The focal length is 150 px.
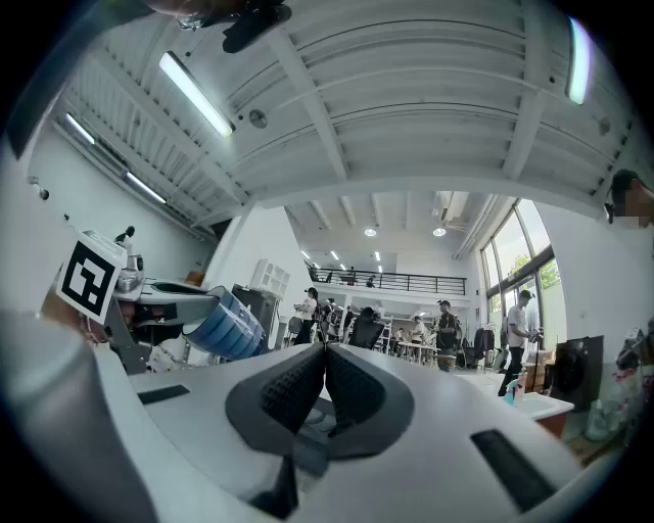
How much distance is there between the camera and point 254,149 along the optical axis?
5.318 ft

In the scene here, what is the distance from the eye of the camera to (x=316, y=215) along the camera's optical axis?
7.464 meters

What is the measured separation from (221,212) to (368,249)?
21.207ft

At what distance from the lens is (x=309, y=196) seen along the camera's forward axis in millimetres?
1971

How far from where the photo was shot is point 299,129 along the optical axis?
4.353 feet

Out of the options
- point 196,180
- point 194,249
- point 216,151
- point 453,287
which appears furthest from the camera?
point 453,287

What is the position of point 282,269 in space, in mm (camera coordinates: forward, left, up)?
(3904, 1171, -118)

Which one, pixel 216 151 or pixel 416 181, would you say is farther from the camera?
pixel 216 151

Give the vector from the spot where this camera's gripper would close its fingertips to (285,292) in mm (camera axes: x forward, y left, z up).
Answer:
(3986, 1142, -716)

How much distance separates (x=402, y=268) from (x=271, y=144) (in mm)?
7180

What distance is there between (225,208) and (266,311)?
2.314 meters

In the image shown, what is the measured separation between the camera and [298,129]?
4.346 feet

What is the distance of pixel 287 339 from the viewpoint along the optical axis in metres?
3.749

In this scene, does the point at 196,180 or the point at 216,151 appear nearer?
the point at 216,151

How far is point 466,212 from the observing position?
4.438 m

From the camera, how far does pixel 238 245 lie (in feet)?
6.732

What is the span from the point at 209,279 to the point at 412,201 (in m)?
6.938

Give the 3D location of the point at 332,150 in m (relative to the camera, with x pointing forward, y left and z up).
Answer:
(1.358, -0.052, 1.165)

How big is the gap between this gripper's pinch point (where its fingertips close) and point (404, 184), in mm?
1830

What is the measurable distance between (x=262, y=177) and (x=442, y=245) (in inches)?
314.39

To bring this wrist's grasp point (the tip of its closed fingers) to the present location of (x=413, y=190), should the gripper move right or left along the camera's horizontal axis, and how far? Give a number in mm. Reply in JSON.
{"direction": "right", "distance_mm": 960}

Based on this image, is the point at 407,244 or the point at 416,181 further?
the point at 407,244

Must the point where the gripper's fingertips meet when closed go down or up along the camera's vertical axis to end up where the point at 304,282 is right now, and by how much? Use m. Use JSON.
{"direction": "down", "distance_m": 0.547}

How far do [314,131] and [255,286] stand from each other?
3.021m

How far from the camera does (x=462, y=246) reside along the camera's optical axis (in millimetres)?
5295

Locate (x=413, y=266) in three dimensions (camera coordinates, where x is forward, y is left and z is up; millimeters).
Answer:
(6857, -4138, -69)

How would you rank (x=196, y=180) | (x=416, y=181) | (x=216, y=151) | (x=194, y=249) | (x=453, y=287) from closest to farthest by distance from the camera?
(x=416, y=181)
(x=216, y=151)
(x=196, y=180)
(x=194, y=249)
(x=453, y=287)
